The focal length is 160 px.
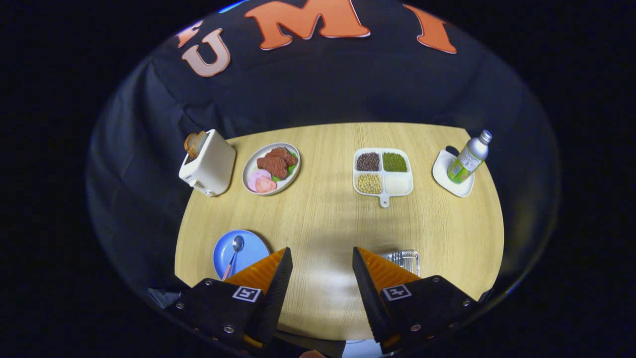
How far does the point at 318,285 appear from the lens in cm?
28.9

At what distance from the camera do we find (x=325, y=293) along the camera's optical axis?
10.84 inches

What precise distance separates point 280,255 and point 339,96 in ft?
1.84

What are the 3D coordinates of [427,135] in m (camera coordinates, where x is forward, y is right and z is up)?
(0.453, 0.361, 0.198)

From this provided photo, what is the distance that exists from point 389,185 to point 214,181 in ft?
1.66

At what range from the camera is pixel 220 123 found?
72.3 centimetres

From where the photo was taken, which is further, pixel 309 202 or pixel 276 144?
pixel 276 144

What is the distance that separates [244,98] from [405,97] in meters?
0.63

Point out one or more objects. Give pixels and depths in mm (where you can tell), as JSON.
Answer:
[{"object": "bottle", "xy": [469, 156]}, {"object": "wire cutlery holder", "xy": [405, 259]}, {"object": "white coaster", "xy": [459, 188], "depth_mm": 326}, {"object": "toaster", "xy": [208, 164], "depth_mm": 402}, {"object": "blue plate", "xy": [248, 246], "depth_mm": 361}]

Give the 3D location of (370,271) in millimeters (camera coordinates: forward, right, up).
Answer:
(97, 34, -70)

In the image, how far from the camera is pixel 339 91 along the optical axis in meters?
0.46

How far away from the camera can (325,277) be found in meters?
0.30

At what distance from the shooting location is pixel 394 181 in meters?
0.38

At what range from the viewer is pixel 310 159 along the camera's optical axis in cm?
48.8

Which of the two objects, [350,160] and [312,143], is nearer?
[350,160]

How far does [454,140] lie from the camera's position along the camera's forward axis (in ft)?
1.35

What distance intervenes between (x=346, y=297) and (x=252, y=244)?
269mm
